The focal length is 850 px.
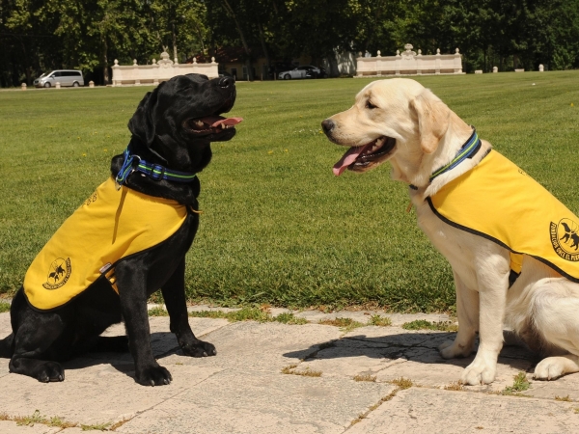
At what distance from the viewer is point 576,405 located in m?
4.07

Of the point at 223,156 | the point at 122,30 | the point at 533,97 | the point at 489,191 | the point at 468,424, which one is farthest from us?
the point at 122,30

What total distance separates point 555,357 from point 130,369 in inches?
97.2

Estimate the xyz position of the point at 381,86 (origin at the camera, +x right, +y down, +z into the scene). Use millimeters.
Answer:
(504, -716, 4635)

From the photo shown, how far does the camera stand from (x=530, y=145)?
44.9ft

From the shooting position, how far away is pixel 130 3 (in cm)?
7542

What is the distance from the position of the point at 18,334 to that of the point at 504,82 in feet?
110

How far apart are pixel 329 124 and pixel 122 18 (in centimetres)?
7286

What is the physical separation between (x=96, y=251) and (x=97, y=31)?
70.0 meters

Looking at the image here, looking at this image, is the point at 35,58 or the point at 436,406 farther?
the point at 35,58

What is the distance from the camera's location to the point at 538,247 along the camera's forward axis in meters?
4.51

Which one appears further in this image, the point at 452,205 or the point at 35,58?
the point at 35,58

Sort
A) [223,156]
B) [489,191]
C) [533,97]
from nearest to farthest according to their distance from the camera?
[489,191] → [223,156] → [533,97]

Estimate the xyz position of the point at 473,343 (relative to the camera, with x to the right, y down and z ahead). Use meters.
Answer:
(1.09, 0.75, 5.00)

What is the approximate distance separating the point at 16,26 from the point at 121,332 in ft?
231

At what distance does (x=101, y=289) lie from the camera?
5101 millimetres

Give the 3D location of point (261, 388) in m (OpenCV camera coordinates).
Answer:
(-0.15, 0.92, 4.57)

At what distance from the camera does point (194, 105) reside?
488 centimetres

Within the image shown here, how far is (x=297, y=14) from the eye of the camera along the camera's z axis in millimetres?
75578

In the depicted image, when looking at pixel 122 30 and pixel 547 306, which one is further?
pixel 122 30

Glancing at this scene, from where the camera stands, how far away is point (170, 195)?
4.91 meters

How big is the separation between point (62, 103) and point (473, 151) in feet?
95.7

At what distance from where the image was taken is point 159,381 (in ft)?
15.5
